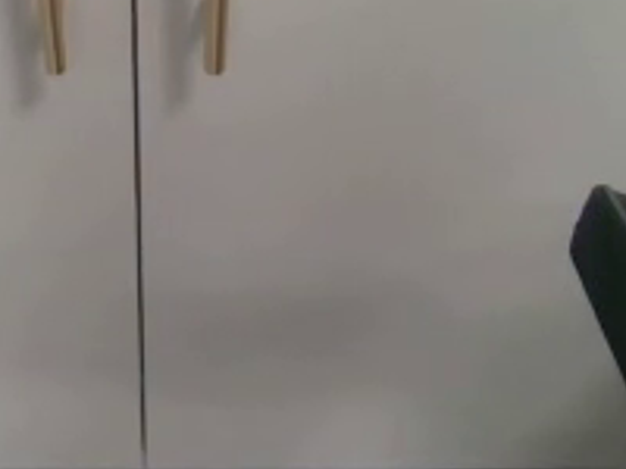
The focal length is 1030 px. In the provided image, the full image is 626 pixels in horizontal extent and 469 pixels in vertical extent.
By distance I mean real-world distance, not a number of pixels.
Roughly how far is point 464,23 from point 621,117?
0.410 feet

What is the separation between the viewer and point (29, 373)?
72.3 centimetres

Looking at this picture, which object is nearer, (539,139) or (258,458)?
(539,139)

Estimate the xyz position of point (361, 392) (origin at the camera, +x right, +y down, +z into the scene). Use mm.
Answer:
(34, 122, 800)

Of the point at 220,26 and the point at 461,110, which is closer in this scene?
the point at 220,26

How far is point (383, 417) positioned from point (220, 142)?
1.100 feet

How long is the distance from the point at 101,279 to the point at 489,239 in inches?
9.92

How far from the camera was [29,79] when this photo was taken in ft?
1.739

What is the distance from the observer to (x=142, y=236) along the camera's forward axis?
0.633 meters

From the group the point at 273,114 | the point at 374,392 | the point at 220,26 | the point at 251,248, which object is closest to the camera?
the point at 220,26

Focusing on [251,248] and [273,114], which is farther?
[251,248]

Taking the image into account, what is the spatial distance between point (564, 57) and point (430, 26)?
3.14 inches

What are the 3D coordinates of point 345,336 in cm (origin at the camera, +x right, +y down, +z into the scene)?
(2.0, 7.3, 74.1)

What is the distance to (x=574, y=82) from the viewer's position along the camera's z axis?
0.591 m

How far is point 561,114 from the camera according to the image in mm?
608

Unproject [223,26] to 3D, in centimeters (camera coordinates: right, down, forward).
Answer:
(-4.5, -10.2, 50.0)

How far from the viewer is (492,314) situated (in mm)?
744

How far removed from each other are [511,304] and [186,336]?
22.7cm

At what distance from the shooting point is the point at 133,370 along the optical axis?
2.430ft

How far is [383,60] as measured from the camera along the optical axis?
1.830 ft

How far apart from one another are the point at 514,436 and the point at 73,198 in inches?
17.80

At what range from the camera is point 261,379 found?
0.769 m

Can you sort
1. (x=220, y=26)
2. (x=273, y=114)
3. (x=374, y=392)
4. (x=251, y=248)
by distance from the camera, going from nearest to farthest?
(x=220, y=26) → (x=273, y=114) → (x=251, y=248) → (x=374, y=392)
